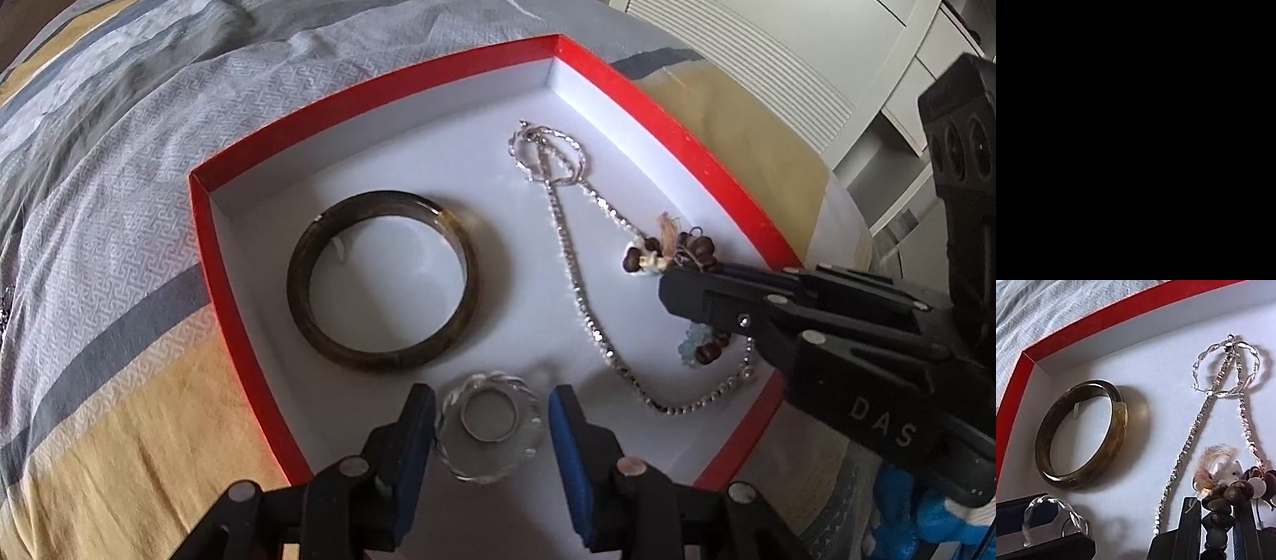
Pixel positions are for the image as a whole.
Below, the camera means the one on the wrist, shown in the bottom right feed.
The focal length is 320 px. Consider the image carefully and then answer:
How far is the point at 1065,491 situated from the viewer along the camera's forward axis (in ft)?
0.622

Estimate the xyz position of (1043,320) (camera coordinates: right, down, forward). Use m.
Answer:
(-0.108, -0.110, 0.339)

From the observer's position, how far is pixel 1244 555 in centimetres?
8.3

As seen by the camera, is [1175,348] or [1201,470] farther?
[1175,348]

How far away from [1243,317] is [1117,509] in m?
0.143

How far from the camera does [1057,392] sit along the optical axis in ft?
0.812

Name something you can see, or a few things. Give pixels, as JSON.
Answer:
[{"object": "brown bead bracelet", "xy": [1223, 498]}]

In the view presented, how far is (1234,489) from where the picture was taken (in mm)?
110

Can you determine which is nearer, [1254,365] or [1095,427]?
[1254,365]

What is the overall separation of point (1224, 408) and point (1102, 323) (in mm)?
112

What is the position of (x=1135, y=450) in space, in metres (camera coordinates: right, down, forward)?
(-0.001, 0.017, 0.182)

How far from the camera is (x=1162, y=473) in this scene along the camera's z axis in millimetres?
165

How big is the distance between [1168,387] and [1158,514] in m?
0.079

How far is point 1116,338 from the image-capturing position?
23.0cm

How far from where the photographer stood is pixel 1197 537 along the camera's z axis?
0.307ft

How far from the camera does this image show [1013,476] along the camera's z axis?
0.683 feet

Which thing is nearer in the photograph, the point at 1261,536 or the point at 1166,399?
the point at 1261,536

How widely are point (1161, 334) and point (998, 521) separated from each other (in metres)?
0.161
